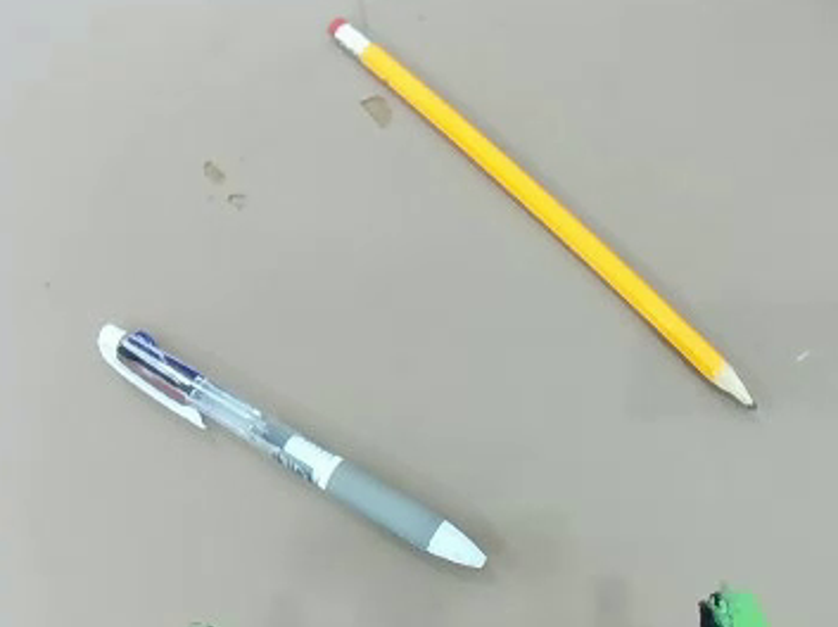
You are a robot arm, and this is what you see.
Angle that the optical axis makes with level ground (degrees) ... 74°
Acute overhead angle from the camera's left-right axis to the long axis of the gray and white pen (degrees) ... 30°
